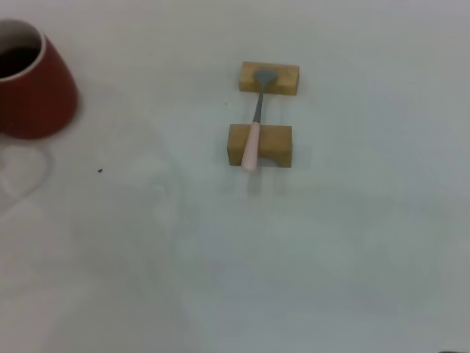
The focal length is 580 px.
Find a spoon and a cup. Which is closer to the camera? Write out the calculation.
Spoon: pixel (263, 76), depth ≈ 60.7 cm
Cup: pixel (29, 86), depth ≈ 52.2 cm
Depths: 52.2 < 60.7
Closer: cup
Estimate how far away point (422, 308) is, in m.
0.497
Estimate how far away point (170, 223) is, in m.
0.538
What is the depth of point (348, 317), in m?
0.493
